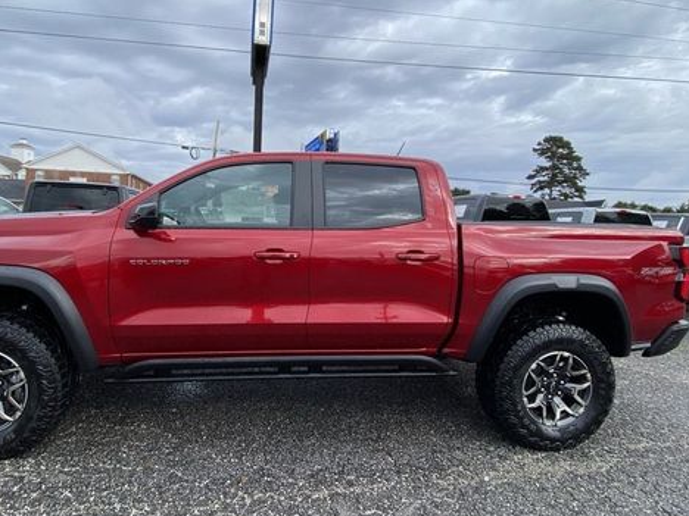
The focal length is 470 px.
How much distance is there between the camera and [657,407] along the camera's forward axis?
158 inches

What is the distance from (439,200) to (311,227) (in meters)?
0.88

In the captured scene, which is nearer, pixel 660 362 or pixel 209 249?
pixel 209 249

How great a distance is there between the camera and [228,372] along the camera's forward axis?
2782 mm

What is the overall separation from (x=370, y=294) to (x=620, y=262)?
162 centimetres

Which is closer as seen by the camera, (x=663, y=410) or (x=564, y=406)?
(x=564, y=406)

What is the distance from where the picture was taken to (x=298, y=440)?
3.01m

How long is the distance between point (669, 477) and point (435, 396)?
1.47m

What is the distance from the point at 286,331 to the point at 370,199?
100 centimetres

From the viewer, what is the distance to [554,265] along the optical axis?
10.1 feet

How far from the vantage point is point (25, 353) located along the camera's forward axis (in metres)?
2.47

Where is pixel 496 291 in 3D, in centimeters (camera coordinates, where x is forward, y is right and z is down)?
(303, 92, 20)

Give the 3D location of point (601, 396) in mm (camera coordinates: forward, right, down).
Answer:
(3158, 1573, 850)

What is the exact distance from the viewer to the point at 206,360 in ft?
9.00

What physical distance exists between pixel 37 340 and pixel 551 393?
10.2ft

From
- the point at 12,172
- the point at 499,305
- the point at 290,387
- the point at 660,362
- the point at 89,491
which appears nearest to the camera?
the point at 89,491

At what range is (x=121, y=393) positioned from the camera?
3.52m

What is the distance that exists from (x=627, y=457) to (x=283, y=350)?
87.1 inches

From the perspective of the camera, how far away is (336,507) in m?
2.41

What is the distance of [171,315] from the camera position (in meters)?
2.68

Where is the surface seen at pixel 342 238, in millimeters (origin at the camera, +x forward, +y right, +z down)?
(2882, -23, -120)

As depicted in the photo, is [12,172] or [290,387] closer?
[290,387]

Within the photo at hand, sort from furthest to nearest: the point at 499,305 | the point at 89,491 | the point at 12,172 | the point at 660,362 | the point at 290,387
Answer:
the point at 12,172, the point at 660,362, the point at 290,387, the point at 499,305, the point at 89,491
